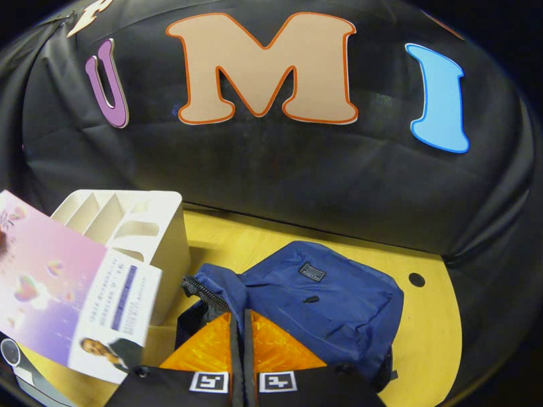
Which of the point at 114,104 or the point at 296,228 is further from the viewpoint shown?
the point at 296,228

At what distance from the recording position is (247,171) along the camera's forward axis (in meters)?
0.509

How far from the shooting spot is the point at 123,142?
18.91 inches

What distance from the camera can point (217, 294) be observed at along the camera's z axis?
148mm

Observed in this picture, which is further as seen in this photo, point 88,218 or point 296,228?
point 296,228

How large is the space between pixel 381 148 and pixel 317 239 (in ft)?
1.051

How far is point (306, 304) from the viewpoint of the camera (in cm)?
33.3

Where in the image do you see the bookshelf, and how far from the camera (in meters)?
[140,227], 0.339 meters

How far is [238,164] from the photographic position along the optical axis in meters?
0.499

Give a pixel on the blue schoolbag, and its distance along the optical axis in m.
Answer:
(321, 300), 0.340 m

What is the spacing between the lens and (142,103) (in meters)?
0.404

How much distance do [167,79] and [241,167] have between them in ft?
0.979

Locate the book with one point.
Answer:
(60,287)

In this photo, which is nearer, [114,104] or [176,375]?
[176,375]

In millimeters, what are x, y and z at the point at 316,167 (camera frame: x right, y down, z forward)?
(102, -92, 471)

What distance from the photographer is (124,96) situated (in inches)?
15.01

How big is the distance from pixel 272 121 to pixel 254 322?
15.95 inches

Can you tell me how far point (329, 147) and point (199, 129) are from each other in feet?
0.945

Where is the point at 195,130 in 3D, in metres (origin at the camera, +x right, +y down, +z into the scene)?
(-0.167, -0.194, 0.448)

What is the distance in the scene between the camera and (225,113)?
40.6cm
